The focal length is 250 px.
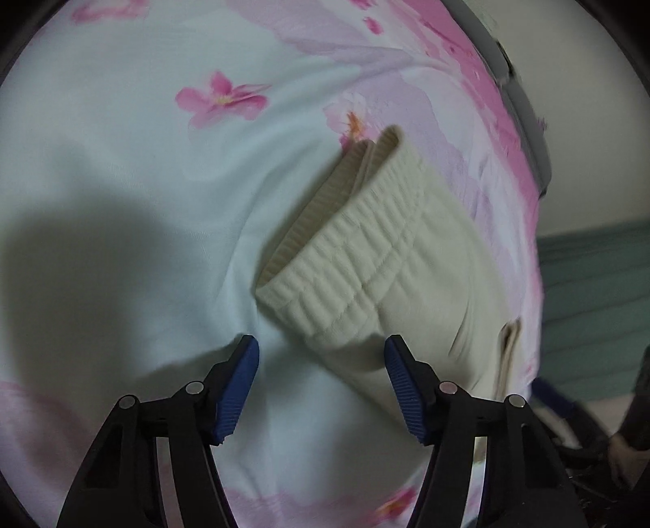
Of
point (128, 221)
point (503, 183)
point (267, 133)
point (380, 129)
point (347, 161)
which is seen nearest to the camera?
point (128, 221)

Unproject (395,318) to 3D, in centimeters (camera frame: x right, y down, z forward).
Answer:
(3.9, 2.3, 12.9)

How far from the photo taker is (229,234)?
0.10 metres

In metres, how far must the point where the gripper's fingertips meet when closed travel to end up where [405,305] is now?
0.05

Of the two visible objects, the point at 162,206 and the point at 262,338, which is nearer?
the point at 162,206

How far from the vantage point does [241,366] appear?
88mm

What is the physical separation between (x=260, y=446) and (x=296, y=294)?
3.32 inches

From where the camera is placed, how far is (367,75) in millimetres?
167

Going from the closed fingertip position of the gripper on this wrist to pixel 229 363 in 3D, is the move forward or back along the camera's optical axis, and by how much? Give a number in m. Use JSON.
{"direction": "back", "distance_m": 0.044}

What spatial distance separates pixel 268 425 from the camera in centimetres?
11.2

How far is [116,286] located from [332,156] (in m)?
0.14

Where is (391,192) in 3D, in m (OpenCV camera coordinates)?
(0.039, -0.047, 0.130)

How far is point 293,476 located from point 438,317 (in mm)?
134

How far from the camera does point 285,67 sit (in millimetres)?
119

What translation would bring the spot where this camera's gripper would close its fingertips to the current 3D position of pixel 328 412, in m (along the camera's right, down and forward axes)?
(0.004, 0.045, 0.000)

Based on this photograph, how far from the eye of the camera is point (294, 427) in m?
0.12

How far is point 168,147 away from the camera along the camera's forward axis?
0.08 meters

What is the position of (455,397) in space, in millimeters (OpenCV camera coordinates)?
(45, 40, 68)

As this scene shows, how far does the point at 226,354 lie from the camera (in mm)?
102

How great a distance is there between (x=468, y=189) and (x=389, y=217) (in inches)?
8.61

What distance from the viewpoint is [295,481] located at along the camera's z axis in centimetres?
11.4

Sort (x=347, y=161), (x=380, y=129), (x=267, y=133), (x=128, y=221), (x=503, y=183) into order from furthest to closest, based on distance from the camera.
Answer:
1. (x=503, y=183)
2. (x=380, y=129)
3. (x=347, y=161)
4. (x=267, y=133)
5. (x=128, y=221)

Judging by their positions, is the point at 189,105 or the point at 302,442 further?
the point at 302,442

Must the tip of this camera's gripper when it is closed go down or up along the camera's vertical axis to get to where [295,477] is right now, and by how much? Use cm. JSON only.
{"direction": "down", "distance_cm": 8.8}

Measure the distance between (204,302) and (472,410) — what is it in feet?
0.35

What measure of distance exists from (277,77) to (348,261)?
0.396 ft

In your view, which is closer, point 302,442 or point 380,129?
point 302,442
